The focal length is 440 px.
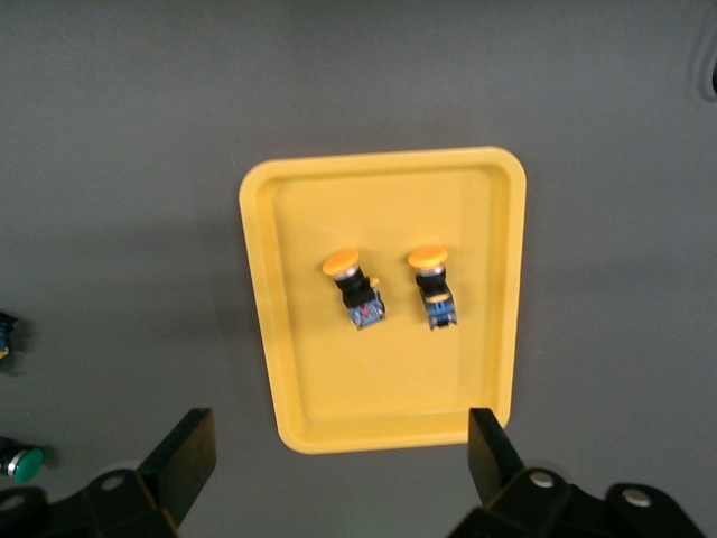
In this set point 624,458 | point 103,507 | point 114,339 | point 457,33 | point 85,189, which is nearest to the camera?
point 103,507

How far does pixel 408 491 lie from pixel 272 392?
0.242m

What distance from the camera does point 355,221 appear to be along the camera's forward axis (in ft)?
1.431

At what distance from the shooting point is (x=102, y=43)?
377 mm

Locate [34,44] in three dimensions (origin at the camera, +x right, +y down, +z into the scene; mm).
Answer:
(-286, -198, 376)

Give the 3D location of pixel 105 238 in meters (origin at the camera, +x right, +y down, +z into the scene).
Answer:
(-0.260, -0.033, 0.437)

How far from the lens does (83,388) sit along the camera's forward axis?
498 mm

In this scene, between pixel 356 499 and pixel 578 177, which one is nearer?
pixel 578 177

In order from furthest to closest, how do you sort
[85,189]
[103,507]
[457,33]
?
[85,189] > [457,33] > [103,507]

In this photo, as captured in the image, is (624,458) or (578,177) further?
(624,458)

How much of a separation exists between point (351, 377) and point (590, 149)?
346 millimetres

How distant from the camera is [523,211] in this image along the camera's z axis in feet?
1.338

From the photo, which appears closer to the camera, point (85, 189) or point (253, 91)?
point (253, 91)

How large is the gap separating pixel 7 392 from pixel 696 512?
897 mm

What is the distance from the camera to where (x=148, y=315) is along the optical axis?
469mm

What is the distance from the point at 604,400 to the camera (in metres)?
0.524

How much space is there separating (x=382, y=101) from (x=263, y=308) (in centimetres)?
23.0

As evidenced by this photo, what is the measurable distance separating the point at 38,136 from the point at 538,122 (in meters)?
0.470

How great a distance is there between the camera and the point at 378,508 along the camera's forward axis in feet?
1.893

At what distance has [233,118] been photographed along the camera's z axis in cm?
40.1

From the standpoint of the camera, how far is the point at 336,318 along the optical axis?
0.474 metres

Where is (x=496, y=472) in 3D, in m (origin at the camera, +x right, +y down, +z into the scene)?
(0.036, 0.054, 0.115)

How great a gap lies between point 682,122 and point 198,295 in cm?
51.3
